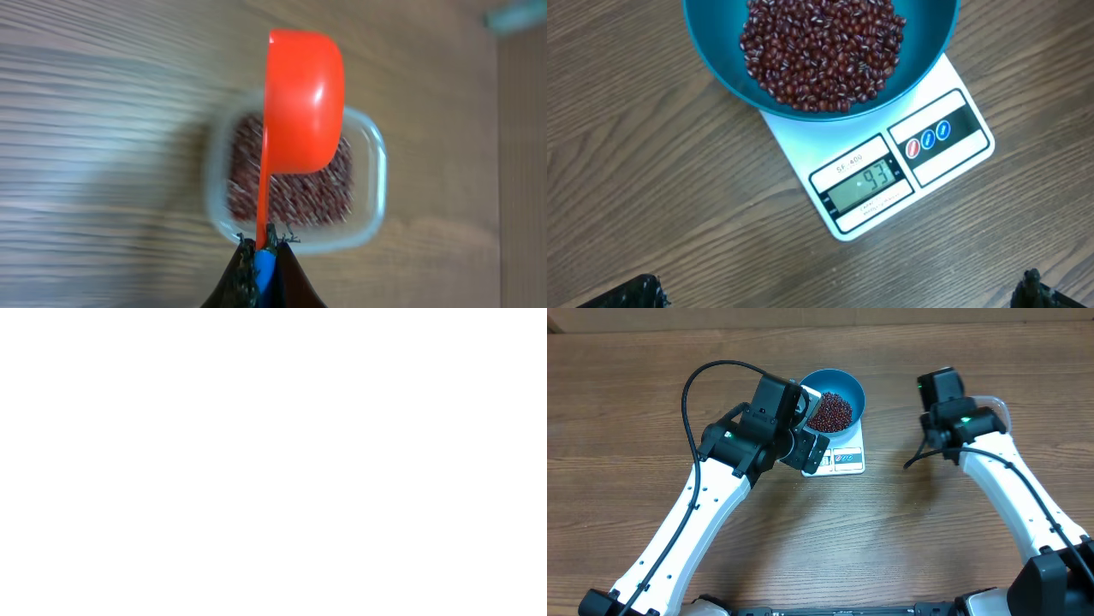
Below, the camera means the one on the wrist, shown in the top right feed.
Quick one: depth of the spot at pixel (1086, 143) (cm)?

30 cm

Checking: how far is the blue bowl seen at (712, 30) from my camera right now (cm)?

25 cm

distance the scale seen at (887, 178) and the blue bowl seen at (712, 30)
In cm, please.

17 cm

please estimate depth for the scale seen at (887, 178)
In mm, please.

290 mm

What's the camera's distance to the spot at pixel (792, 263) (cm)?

30 cm

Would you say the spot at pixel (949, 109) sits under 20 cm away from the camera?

No

